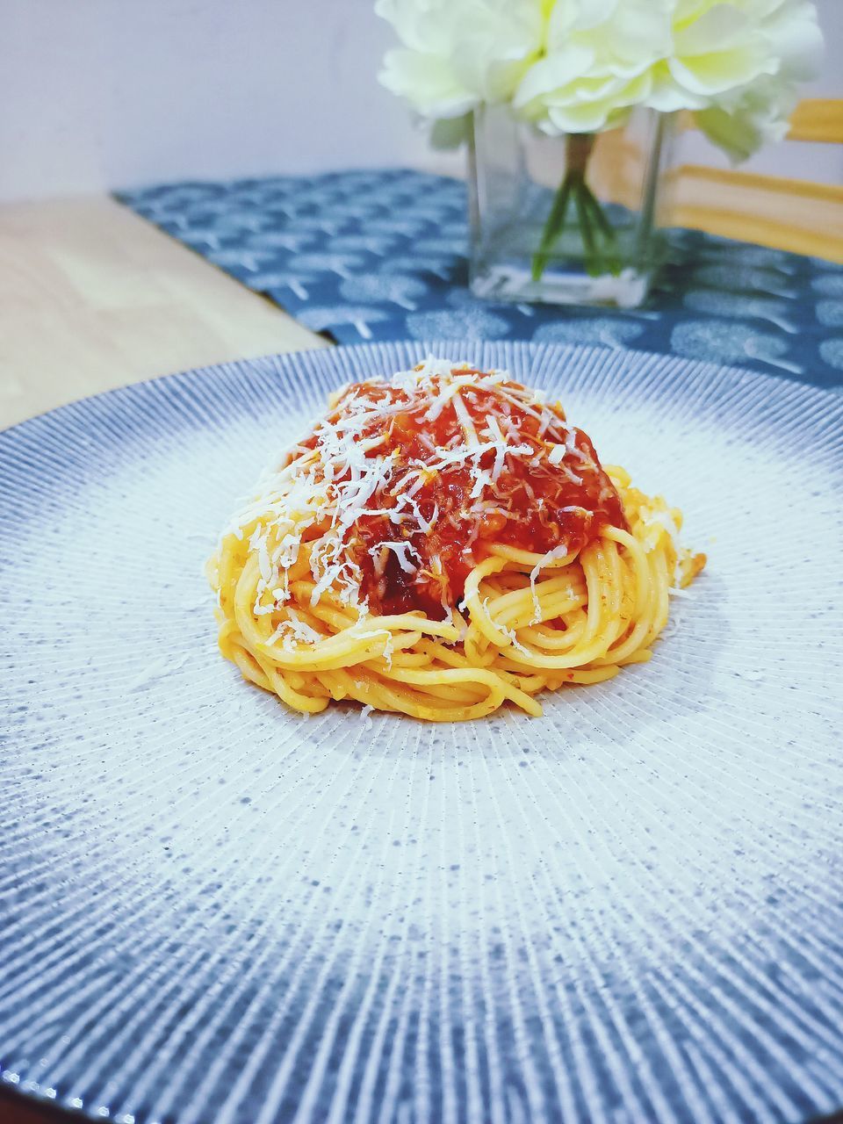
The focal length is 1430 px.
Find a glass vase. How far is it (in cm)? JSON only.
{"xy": [568, 209], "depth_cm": 54.9}
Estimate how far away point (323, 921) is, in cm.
29.4
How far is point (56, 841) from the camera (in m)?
0.307
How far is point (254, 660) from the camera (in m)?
0.376
